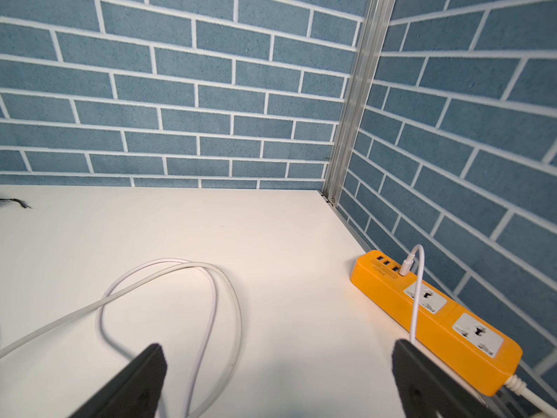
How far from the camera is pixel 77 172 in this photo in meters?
0.420

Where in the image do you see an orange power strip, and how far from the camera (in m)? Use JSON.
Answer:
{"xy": [441, 318], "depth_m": 0.236}

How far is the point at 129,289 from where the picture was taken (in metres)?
0.244

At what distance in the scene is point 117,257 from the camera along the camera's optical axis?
0.281 m

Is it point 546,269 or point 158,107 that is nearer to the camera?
point 546,269

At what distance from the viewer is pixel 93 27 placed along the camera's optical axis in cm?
33.4

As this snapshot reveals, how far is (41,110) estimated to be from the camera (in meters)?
0.369

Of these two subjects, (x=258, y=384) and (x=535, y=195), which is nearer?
(x=258, y=384)

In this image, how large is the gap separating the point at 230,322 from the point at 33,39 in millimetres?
453

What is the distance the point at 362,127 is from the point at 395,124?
7.8 centimetres

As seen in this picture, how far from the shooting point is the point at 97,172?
1.401 ft

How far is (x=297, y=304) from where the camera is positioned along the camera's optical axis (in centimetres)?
26.5

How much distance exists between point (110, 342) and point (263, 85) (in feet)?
1.287

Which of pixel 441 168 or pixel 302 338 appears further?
pixel 441 168

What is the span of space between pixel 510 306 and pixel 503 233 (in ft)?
0.228

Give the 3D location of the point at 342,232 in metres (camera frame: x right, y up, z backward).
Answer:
(0.109, -0.039, -0.407)

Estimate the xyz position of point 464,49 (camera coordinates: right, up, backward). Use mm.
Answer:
(226, 181, -299)

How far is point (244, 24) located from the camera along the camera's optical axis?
0.367 metres
